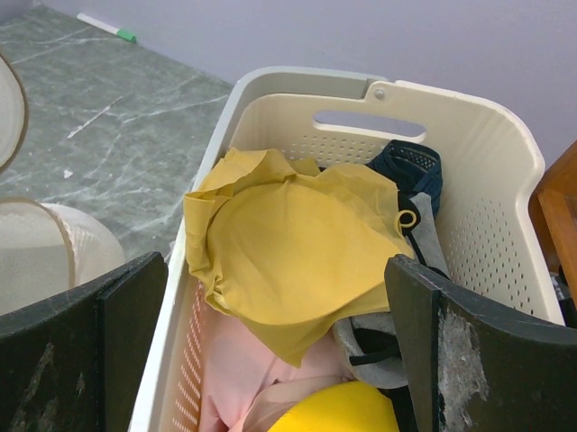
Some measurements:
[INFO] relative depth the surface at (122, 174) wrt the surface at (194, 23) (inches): -3.3
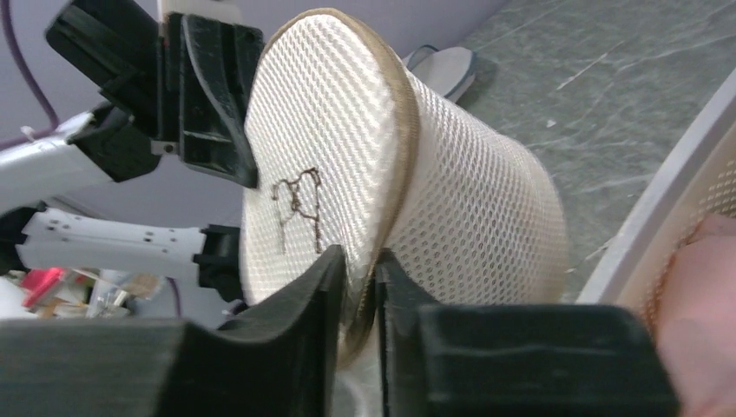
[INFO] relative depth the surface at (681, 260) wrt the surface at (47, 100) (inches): -14.5
